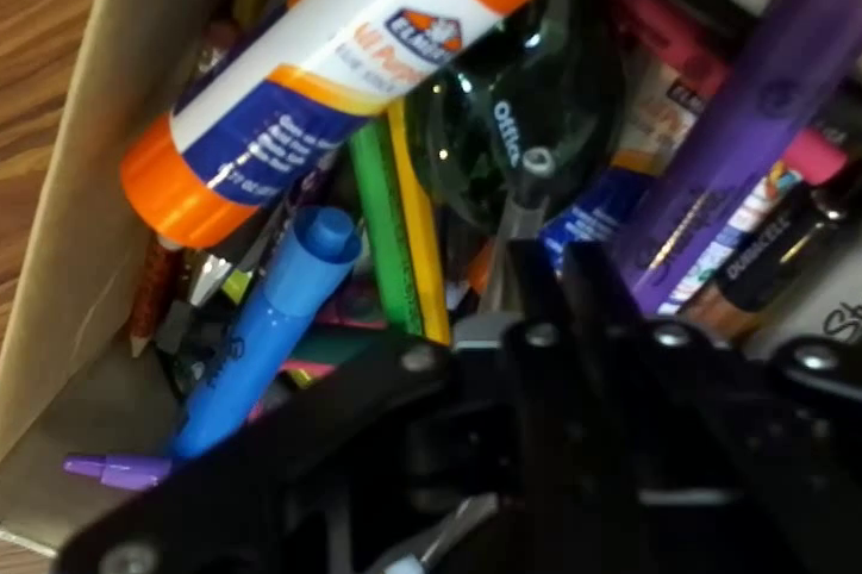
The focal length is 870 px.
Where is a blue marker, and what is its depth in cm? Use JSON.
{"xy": [314, 256], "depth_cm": 19.7}
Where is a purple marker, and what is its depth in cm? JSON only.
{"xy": [828, 12], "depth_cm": 15.1}
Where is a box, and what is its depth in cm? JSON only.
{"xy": [76, 397], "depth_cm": 26.5}
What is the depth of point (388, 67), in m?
0.145
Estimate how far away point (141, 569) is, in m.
0.083
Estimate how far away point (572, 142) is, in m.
0.179
